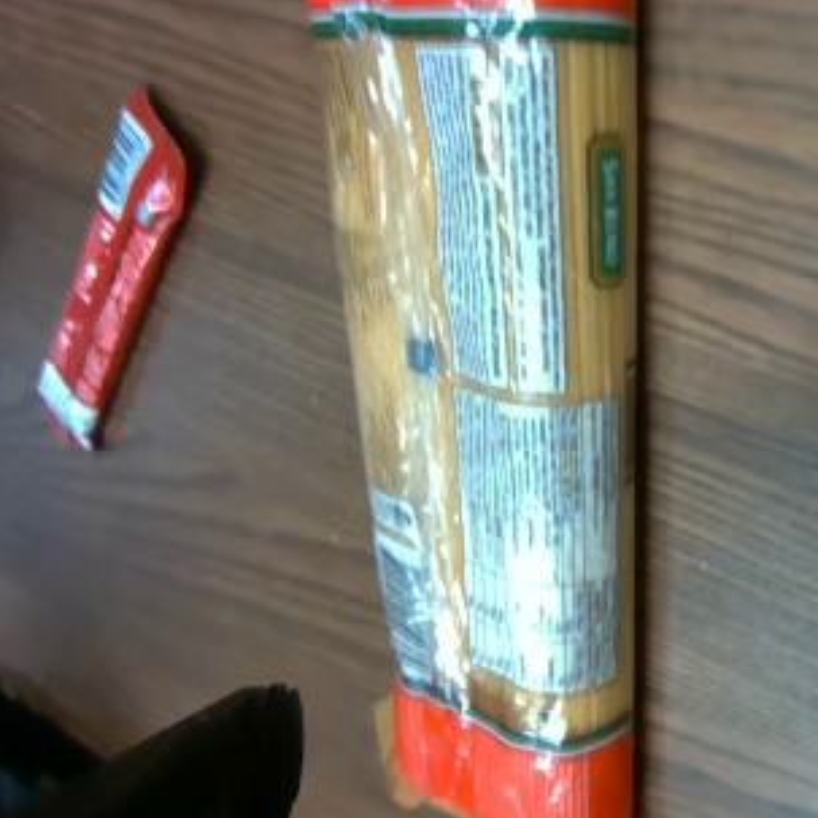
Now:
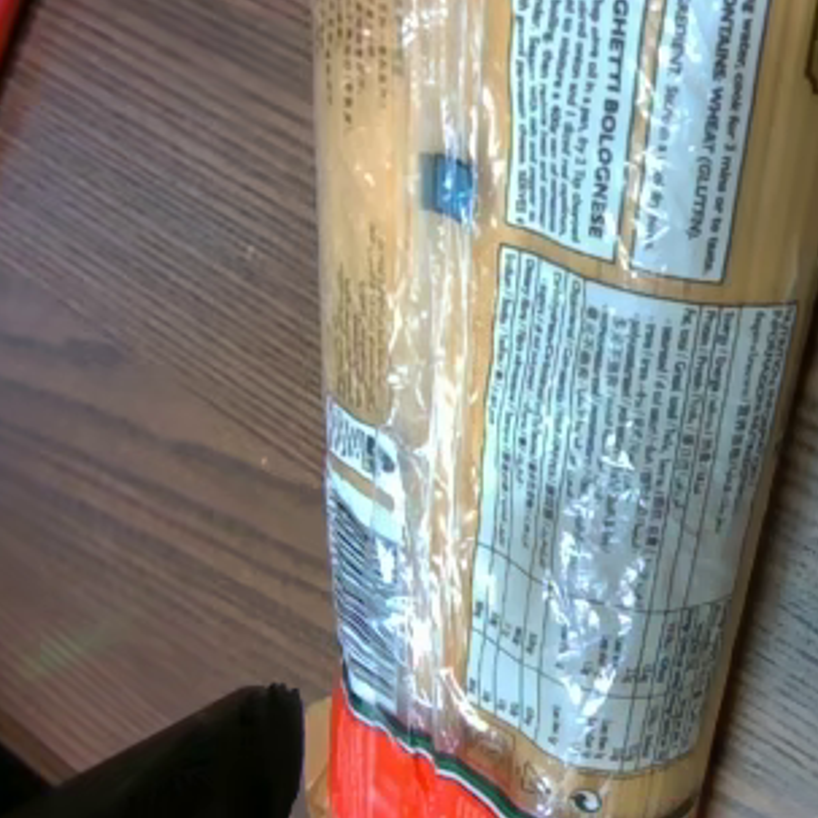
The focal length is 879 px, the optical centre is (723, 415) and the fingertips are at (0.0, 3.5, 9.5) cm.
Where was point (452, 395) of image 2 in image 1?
[438, 472]
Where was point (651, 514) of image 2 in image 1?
[553, 526]
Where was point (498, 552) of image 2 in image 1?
[476, 562]
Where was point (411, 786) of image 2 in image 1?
[446, 733]
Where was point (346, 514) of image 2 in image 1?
[388, 558]
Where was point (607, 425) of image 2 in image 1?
[520, 478]
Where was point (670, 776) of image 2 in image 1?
[603, 697]
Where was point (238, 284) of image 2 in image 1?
[308, 423]
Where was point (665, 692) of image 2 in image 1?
[584, 638]
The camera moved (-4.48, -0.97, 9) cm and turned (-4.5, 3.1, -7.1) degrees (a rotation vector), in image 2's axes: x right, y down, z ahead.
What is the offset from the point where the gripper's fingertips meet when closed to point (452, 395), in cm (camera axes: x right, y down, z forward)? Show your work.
In image 1: (438, 472)
Lens distortion: small
Corrected for the turn = (438, 472) rotated by (4.5, -3.1, 7.1) degrees = (384, 364)
Parallax in x = 384 - 452 = -68 px
Pixels from centre = 384 - 723 = -339 px
Depth = (focal length · move right - pixels from centre · move ahead) / parallax = (879 · (-4.48) - (-339) · 9) / (-68) = (-3937.92 - (-3051)) / (-68) = -886.92 / (-68) = 13.0 cm
Right of the camera = (x - centre x) · depth / focal length = (452 - 723) · 13.0 / 879 = -4.0 cm
Down from the camera = (y - centre y) · depth / focal length = (395 - 415) · 13.0 / 879 = -0.3 cm
Offset = (right, down, depth) - fingertips = (-4.0, -0.3, 13.0) - (0.0, 3.5, 9.5) = (-4.0, -3.8, 3.5) cm
Would the fingertips close on that exact spot? no
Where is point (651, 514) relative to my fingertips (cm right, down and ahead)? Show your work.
In image 1: (553, 526)
Lens distortion: small
Corrected for the turn = (553, 526) rotated by (4.5, -3.1, 7.1) degrees = (496, 433)
Parallax in x = 496 - 651 = -155 px
Pixels from centre = 496 - 723 = -227 px
Depth = (focal length · move right - pixels from centre · move ahead) / parallax = (879 · (-4.48) - (-227) · 9) / (-155) = (-3937.92 - (-2043)) / (-155) = -1894.92 / (-155) = 12.2 cm
Right of the camera = (x - centre x) · depth / focal length = (651 - 723) · 12.2 / 879 = -1.0 cm
Down from the camera = (y - centre y) · depth / focal length = (514 - 415) · 12.2 / 879 = 1.4 cm
Offset = (right, down, depth) - fingertips = (-1.0, 1.4, 12.2) - (0.0, 3.5, 9.5) = (-1.0, -2.1, 2.7) cm
Would the fingertips close on that exact spot? no
